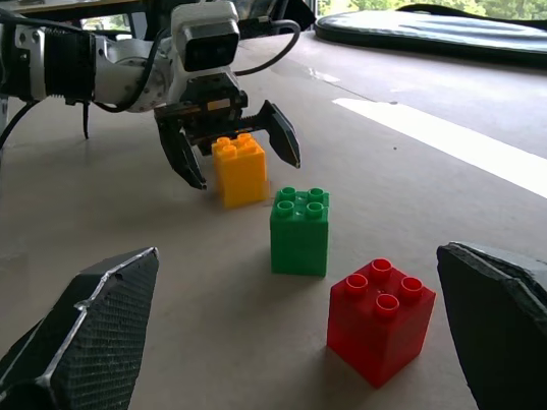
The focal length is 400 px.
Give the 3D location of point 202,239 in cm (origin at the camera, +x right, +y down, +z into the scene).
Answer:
(-4.6, 2.3, 25.8)

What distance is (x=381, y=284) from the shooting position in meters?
0.168

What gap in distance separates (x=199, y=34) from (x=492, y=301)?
0.266 metres

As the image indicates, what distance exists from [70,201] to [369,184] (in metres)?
0.228

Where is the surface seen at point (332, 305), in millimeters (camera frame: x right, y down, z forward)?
(25, 43, 171)

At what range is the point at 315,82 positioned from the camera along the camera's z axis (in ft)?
1.755

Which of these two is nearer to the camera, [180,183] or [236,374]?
[236,374]

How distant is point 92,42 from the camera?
1.116 ft

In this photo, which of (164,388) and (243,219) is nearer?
(164,388)

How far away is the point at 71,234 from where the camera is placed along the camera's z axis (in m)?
0.268

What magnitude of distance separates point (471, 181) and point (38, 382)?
308 millimetres

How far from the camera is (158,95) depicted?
376mm

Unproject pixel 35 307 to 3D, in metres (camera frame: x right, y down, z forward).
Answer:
(-0.129, 0.056, 0.211)

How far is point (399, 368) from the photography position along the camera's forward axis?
171 mm

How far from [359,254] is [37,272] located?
0.635 ft

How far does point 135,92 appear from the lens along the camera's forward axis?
1.211 ft

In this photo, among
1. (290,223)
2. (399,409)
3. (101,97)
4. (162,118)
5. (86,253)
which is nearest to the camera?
(399,409)

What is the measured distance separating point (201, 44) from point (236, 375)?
0.223 m

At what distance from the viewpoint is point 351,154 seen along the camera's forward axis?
349 millimetres

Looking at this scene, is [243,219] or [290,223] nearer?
[290,223]

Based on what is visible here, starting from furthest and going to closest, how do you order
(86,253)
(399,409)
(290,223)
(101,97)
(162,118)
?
(101,97) > (162,118) > (86,253) > (290,223) > (399,409)

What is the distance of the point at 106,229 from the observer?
0.889ft

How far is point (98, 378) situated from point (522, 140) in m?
0.388
